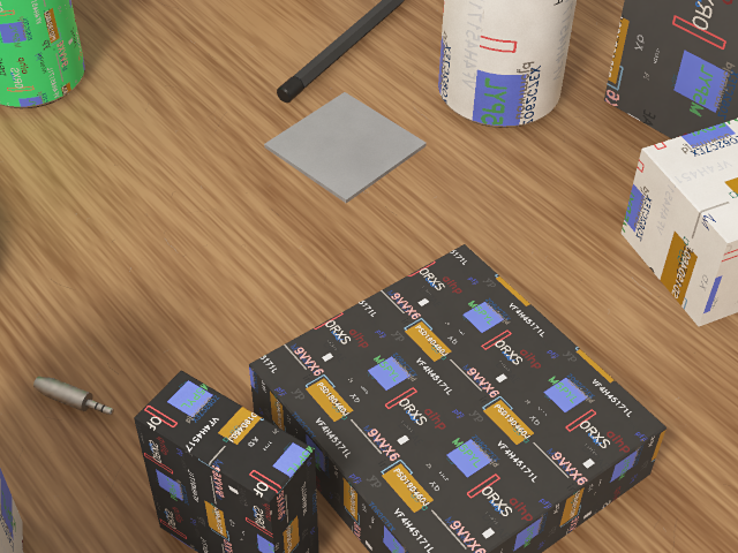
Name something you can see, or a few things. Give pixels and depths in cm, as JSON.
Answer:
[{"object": "box", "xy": [226, 474], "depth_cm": 42.7}, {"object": "plug", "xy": [69, 395], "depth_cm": 54.2}, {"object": "tile", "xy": [345, 146], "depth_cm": 67.0}]

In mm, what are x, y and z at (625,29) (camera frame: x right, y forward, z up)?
(146, 661, 141)

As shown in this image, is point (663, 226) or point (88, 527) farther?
point (663, 226)

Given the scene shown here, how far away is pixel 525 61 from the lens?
647mm

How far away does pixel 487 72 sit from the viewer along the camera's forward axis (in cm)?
65.4

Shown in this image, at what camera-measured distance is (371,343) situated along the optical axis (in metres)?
0.526

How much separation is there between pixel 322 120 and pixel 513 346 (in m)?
0.222

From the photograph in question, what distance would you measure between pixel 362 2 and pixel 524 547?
0.418m

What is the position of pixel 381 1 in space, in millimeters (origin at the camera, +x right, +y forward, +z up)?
(8, 754, 178)

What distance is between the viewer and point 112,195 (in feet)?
2.116

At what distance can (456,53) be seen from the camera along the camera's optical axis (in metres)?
0.661

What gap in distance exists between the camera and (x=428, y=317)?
1.763ft

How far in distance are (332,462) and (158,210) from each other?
216mm

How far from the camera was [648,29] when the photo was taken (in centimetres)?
64.9

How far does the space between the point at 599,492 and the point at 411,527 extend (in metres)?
0.088

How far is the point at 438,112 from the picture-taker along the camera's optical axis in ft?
2.283
